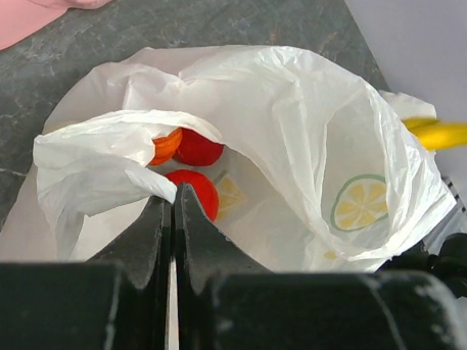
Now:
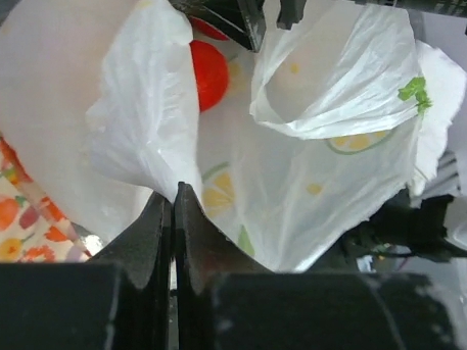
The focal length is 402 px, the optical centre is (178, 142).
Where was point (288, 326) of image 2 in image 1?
on the gripper
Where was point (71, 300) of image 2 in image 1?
on the gripper
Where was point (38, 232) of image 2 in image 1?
out of view
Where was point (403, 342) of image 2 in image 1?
on the gripper
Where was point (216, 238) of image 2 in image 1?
on the gripper
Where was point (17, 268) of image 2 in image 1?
on the gripper
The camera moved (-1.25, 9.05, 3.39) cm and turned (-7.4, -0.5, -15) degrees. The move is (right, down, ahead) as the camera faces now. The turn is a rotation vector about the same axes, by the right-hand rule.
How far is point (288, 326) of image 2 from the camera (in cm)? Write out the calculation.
Match in image 1: it moves with the camera, so can't triangulate
Depth ≈ 3.1 cm
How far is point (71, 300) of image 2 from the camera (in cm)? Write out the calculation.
Match in image 1: it moves with the camera, so can't triangulate
Depth ≈ 3.2 cm
